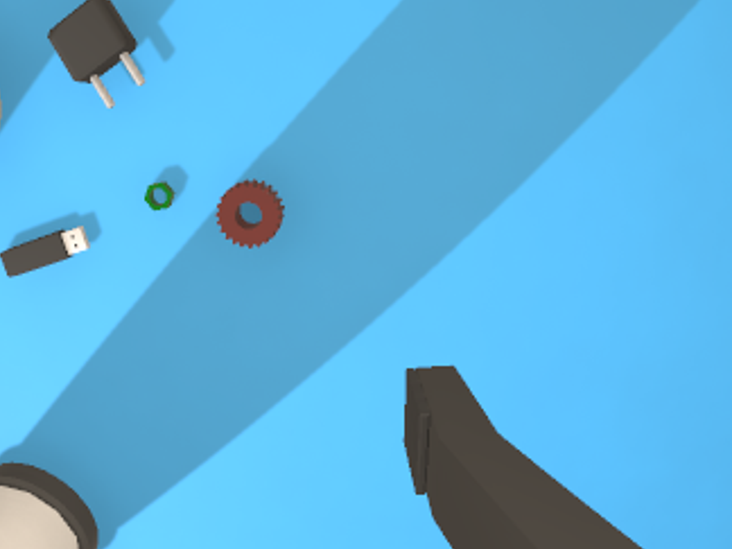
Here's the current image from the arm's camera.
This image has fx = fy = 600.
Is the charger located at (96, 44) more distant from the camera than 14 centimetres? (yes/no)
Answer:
Yes
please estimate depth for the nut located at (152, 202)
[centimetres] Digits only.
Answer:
28
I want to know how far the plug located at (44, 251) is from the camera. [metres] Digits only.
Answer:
0.28
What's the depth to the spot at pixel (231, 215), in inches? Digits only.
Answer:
11
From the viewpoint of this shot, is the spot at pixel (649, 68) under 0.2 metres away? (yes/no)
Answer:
No
